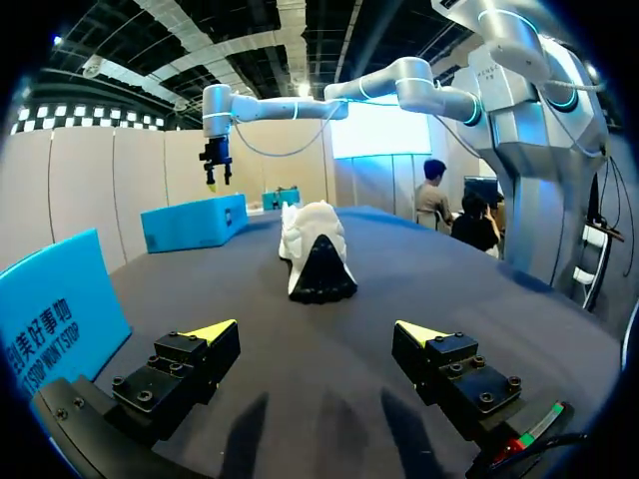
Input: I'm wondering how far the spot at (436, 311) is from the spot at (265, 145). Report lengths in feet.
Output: About 9.1 ft.
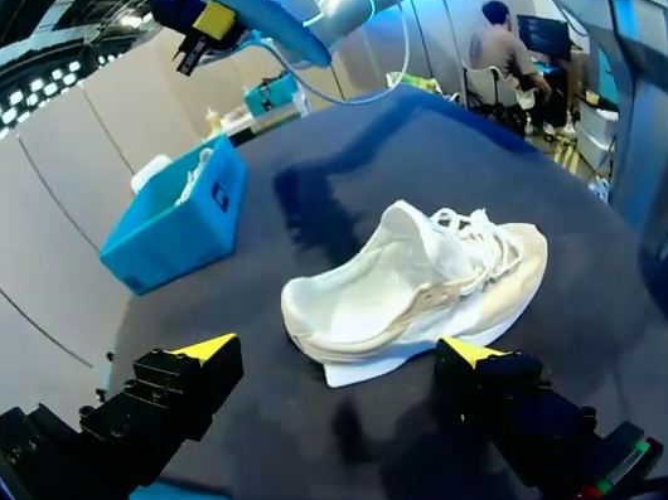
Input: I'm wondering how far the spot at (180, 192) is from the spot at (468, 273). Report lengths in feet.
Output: About 2.7 ft.
